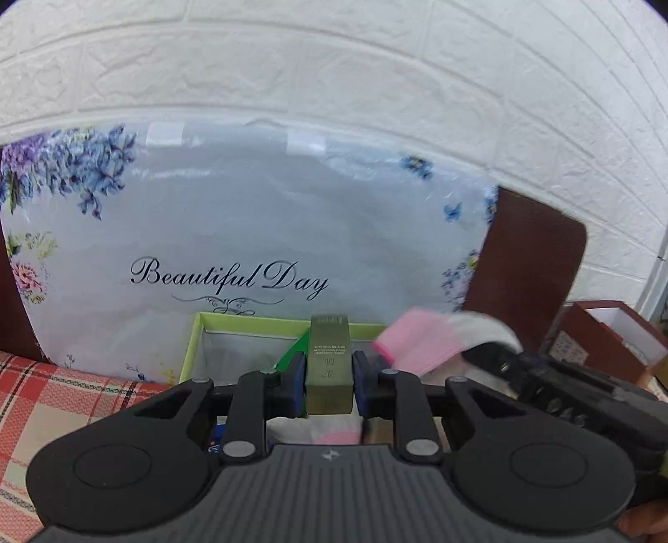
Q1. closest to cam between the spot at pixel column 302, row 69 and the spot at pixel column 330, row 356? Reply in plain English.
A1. In this photo, of the spot at pixel column 302, row 69 and the spot at pixel column 330, row 356, the one closer to the camera is the spot at pixel column 330, row 356.

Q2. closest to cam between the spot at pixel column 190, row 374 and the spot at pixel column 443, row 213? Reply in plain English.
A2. In this photo, of the spot at pixel column 190, row 374 and the spot at pixel column 443, row 213, the one closer to the camera is the spot at pixel column 190, row 374.

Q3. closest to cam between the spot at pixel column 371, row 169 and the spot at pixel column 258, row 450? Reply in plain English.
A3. In this photo, of the spot at pixel column 371, row 169 and the spot at pixel column 258, row 450, the one closer to the camera is the spot at pixel column 258, row 450.

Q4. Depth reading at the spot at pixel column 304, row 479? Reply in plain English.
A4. The photo places the spot at pixel column 304, row 479 at a depth of 5.1 cm.

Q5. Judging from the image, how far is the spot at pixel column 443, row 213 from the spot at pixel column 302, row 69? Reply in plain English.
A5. In the real scene, the spot at pixel column 443, row 213 and the spot at pixel column 302, row 69 are separated by 17.0 cm, point to point.

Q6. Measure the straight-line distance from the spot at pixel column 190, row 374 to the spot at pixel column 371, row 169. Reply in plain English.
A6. The actual distance between the spot at pixel column 190, row 374 and the spot at pixel column 371, row 169 is close to 20.7 cm.

